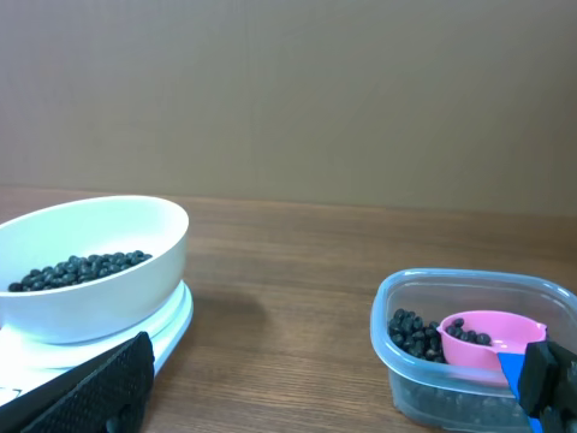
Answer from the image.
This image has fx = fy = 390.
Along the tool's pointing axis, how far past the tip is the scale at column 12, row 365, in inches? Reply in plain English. Along the tool axis, the scale sits beyond the tool tip by 5.9 inches.
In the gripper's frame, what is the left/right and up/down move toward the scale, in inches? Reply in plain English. The horizontal and vertical correction to target the scale is 10.1 inches to the left and 6.2 inches down.
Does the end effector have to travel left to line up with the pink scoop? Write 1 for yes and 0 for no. 0
